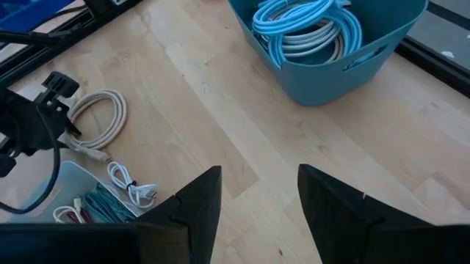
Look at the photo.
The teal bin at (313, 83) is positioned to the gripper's right.
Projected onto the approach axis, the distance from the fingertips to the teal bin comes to 214 mm.
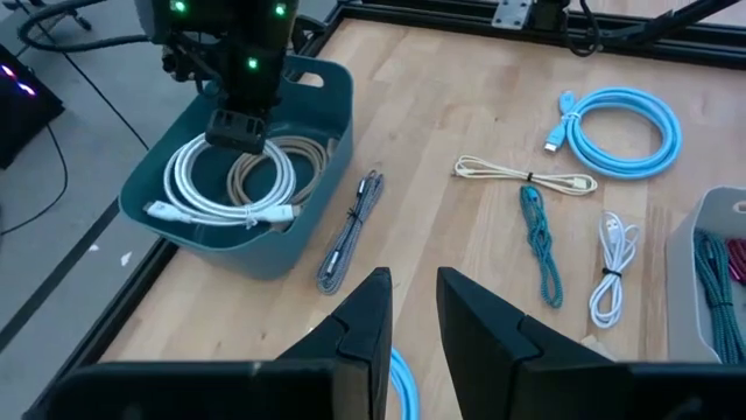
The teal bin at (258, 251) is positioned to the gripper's left.
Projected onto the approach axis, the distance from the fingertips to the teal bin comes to 238 mm.
